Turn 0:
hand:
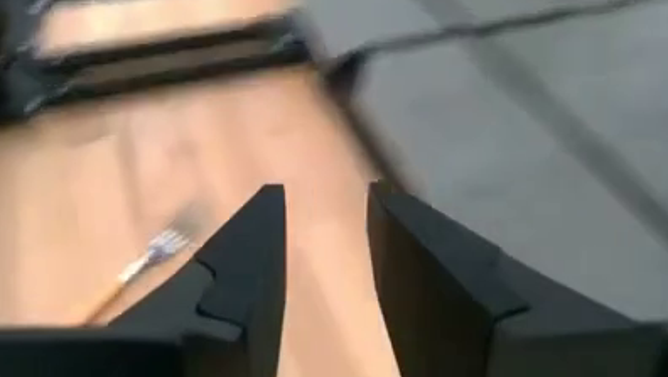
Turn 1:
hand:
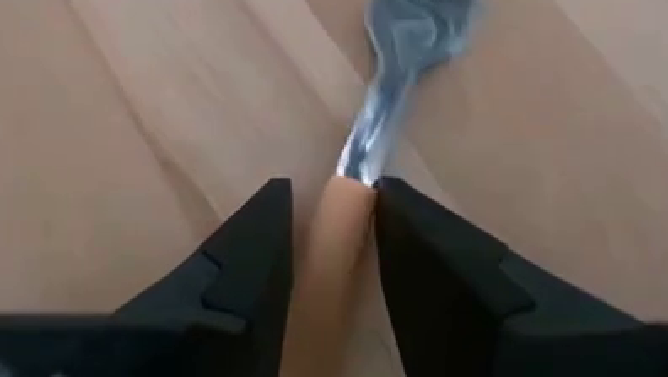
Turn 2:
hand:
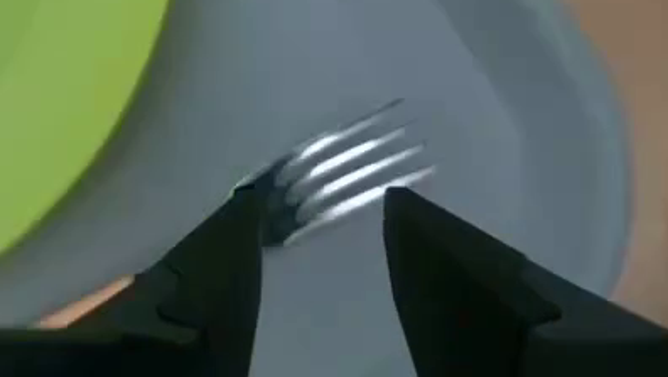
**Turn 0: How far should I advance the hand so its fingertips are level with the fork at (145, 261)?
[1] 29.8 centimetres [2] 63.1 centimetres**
[1]

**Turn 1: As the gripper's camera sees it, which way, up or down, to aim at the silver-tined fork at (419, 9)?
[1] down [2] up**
[2]

